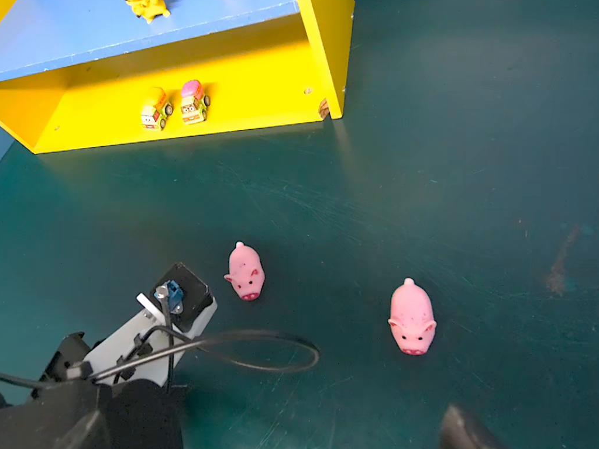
Robot, how far forward along the approach axis is the small pink soft-plastic pig at pixel <246, 272> from your fingertips? Measure in mm. Roughly 245 mm.
left shift needed to align gripper with the small pink soft-plastic pig at pixel <246, 272>? Yes.
